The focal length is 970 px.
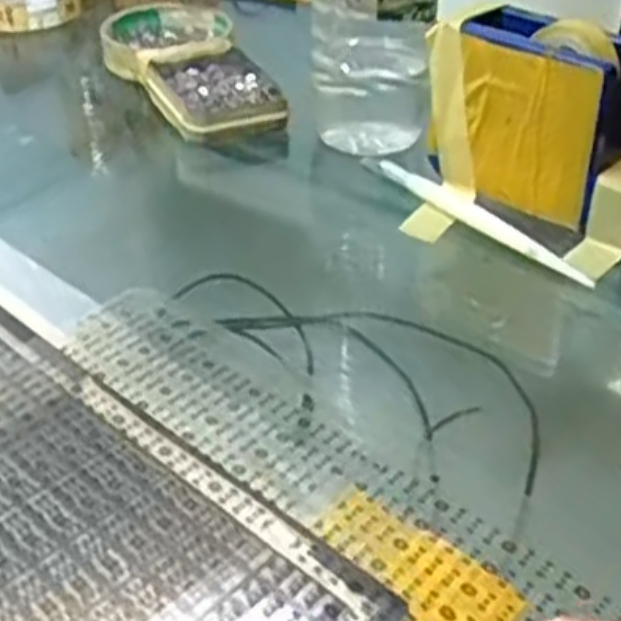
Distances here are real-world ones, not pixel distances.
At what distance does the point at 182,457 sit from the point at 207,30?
409mm

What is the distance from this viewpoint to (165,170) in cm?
86.4

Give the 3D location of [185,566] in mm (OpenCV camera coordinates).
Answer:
(-36, 73, 284)

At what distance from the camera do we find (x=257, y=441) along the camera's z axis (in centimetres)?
32.7

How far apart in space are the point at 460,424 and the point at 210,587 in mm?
337

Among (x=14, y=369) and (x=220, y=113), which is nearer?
(x=14, y=369)

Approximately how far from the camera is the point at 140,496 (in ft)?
1.01

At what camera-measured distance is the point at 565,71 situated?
16.41 inches

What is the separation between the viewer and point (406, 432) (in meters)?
0.59

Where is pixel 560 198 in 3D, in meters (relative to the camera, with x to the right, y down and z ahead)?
(0.116, -0.052, 0.446)

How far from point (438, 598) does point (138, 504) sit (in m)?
0.10

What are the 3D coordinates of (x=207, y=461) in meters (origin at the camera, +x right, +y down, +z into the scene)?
(-0.033, 0.049, 0.319)

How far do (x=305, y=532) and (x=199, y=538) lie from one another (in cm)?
3.1

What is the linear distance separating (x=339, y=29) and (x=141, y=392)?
0.758 feet

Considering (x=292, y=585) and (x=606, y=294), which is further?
(x=606, y=294)

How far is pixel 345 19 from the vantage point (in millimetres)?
477

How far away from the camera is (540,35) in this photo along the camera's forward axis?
43.1 cm

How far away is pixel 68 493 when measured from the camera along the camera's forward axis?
308mm

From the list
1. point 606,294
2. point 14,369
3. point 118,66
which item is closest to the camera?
point 14,369

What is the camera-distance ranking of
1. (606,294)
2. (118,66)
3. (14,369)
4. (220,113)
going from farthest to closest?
(606,294), (118,66), (220,113), (14,369)

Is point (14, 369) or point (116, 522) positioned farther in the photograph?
point (14, 369)

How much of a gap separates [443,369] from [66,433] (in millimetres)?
340

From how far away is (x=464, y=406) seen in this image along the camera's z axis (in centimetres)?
60.2
